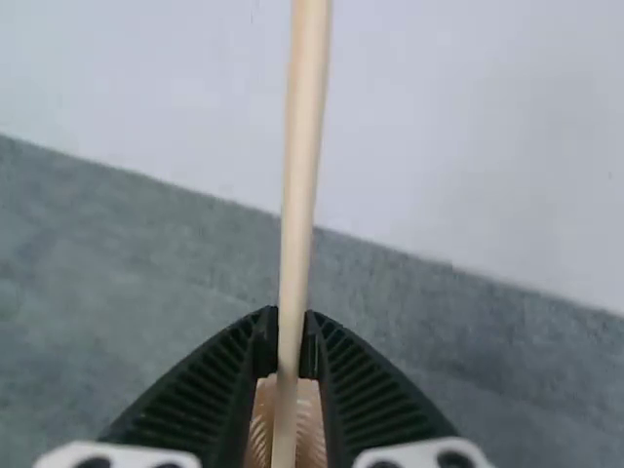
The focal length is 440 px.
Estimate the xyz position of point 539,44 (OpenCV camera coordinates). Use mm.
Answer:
(126, -110, 255)

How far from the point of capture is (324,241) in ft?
1.39

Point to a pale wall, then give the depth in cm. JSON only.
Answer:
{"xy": [468, 117], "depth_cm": 30.3}

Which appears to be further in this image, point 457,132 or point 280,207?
point 280,207

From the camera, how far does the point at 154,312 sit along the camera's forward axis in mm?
360

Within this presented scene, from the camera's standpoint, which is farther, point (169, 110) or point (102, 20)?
point (169, 110)

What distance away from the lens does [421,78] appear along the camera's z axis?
29.2 centimetres

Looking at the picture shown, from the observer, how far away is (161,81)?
1.180ft

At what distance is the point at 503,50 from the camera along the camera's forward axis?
0.26 m

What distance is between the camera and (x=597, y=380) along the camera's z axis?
0.36 m

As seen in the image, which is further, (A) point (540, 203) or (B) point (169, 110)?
(B) point (169, 110)

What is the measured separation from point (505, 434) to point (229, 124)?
325 millimetres

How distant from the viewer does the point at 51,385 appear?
31.9 centimetres

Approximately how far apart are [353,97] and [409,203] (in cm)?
10.9

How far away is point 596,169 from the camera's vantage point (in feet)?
1.00

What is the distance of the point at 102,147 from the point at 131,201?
0.214 feet

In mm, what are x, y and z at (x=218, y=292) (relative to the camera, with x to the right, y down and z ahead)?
(-88, 49, 378)

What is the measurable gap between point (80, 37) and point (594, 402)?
1.634 ft
